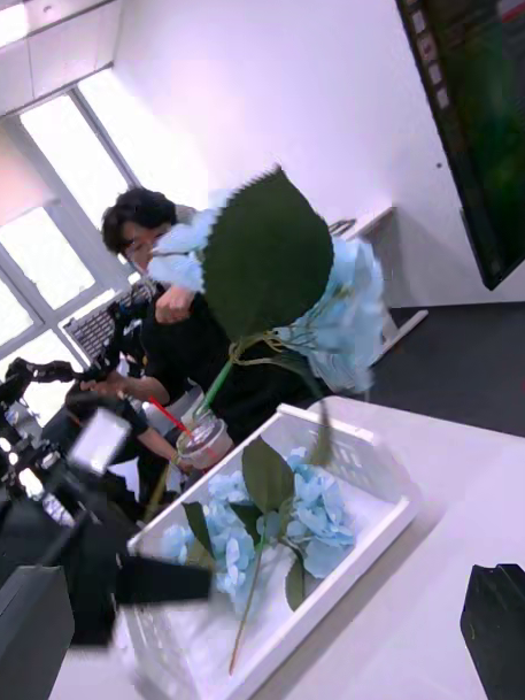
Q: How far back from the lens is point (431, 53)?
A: 726 millimeters
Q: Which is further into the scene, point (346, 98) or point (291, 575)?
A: Point (346, 98)
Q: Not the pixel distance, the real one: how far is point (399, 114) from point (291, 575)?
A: 2268 millimeters
